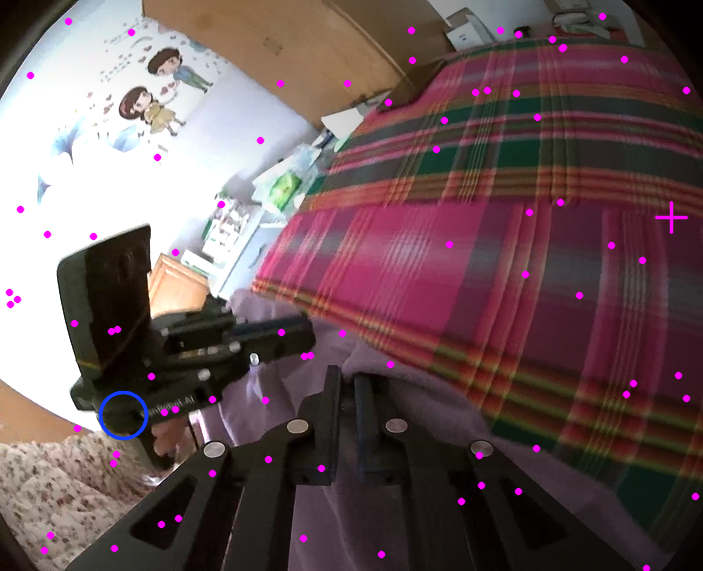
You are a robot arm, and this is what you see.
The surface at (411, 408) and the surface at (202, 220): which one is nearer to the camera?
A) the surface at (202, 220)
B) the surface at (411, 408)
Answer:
B) the surface at (411, 408)
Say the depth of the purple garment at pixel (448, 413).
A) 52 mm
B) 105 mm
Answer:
B) 105 mm
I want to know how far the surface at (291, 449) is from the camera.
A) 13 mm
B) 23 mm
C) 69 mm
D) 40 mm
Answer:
C) 69 mm
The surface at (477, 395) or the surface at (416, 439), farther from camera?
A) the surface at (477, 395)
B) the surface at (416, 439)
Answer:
A) the surface at (477, 395)
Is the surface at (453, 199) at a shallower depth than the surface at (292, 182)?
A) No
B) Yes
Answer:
B) Yes
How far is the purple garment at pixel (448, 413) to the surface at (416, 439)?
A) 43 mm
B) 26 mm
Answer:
A) 43 mm
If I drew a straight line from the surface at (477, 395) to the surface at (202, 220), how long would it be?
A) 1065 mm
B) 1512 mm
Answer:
B) 1512 mm
